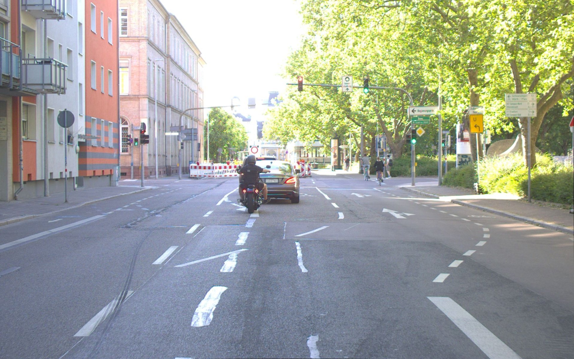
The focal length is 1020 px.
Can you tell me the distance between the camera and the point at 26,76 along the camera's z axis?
30.2 meters

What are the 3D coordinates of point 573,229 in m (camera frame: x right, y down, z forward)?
(6.29, 1.16, 22.38)

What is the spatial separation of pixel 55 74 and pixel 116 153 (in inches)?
710

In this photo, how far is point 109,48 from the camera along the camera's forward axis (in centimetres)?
5165

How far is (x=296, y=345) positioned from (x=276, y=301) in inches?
97.6

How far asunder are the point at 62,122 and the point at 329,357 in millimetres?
34584

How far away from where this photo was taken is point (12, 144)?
3464cm

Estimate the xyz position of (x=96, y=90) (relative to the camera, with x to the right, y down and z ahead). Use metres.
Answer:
(-8.86, -3.97, 48.10)

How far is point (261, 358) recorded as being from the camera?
7.89m

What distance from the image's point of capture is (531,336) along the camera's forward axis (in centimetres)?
898

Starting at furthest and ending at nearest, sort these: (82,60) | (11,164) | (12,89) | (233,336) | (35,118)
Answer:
(82,60) → (35,118) → (11,164) → (12,89) → (233,336)

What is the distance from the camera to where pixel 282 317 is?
9.97 m

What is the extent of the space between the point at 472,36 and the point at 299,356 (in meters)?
33.4

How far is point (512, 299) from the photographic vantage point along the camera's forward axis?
11.3 meters

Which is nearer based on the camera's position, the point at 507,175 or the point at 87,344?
the point at 87,344

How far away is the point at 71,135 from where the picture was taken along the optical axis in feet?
140

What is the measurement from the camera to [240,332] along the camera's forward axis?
897cm

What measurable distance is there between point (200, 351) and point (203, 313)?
196cm

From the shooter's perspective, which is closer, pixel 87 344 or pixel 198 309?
pixel 87 344

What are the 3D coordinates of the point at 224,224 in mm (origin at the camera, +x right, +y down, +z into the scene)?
(-1380, 1103, 23390)

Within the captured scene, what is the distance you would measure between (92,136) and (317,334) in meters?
38.8

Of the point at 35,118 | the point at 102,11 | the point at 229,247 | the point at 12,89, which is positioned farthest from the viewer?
the point at 102,11

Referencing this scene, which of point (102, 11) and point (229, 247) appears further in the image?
point (102, 11)
